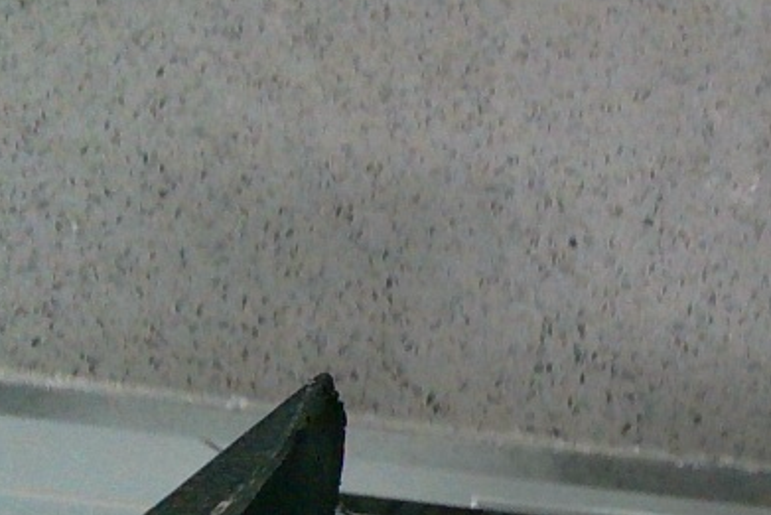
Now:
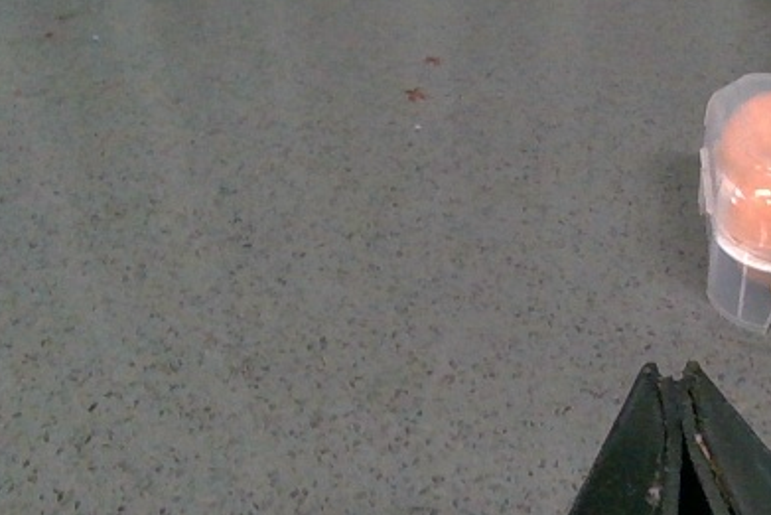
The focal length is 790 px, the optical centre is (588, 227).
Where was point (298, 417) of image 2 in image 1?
[367, 90]
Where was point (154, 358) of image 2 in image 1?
[214, 22]
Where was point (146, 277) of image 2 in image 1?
out of view
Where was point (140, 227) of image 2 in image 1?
out of view
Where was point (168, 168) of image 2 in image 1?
out of view
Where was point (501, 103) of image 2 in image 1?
out of view
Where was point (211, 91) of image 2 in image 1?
out of view
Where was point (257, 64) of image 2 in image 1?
out of view
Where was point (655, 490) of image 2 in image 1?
on the gripper
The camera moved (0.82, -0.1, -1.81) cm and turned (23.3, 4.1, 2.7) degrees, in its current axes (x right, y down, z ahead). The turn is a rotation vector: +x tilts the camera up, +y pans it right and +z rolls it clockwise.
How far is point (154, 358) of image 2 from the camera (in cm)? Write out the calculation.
Same point in image 1: (214, 22)
Lens distortion: small
With the camera's turn undone = (214, 22) rotated by (-23.3, -4.1, -2.7) degrees = (147, 367)
Disparity in y = 367 − 358 = 9 px, too small to triangulate
Depth ≈ 27.2 cm
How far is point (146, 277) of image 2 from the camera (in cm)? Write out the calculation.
Same point in image 1: out of view, so can't triangulate
Depth ≈ 30.6 cm
